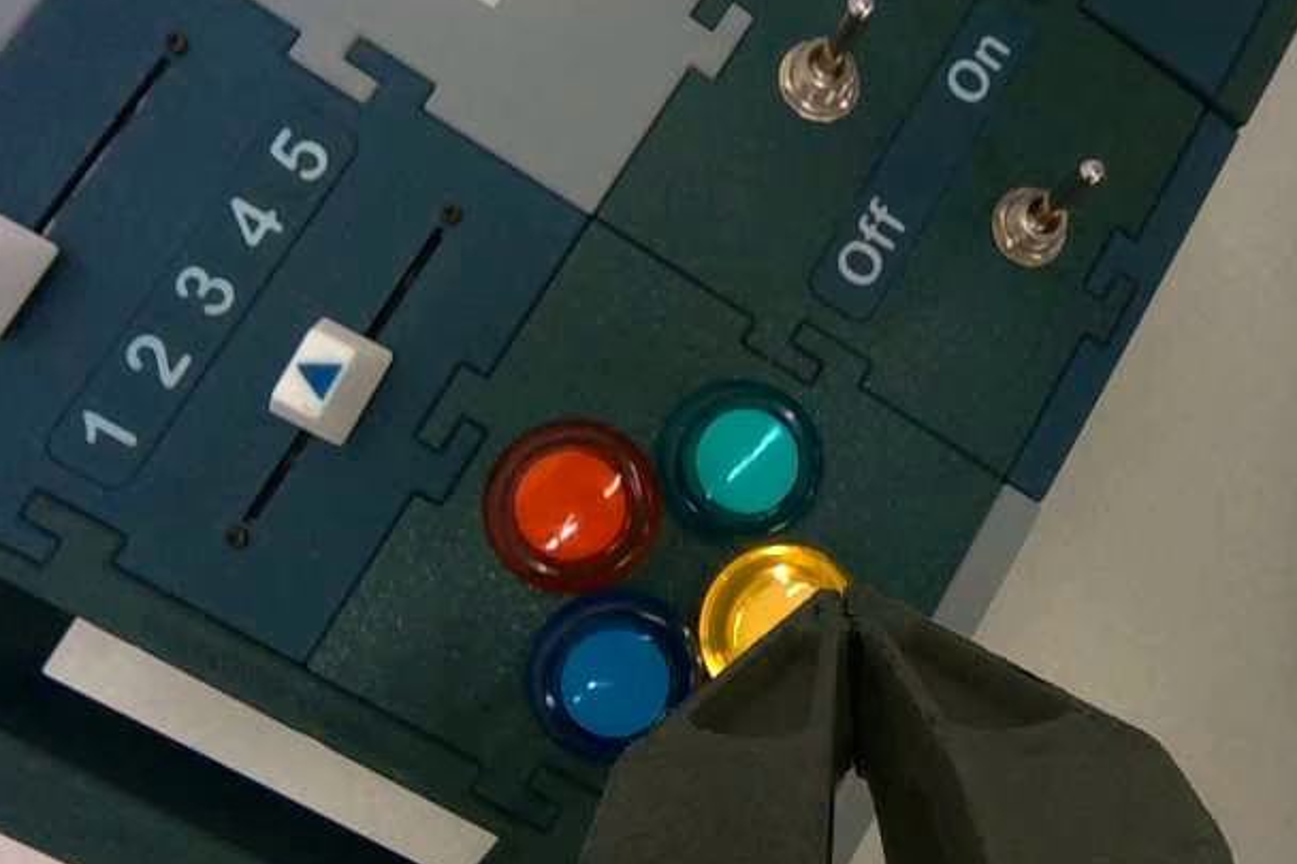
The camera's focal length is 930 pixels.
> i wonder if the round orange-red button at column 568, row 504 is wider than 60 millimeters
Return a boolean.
False
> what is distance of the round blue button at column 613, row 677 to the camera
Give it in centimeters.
17 centimeters
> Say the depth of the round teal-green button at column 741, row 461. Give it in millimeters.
175 millimeters
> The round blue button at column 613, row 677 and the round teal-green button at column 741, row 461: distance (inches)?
2 inches
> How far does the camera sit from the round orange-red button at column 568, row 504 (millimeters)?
169 millimeters
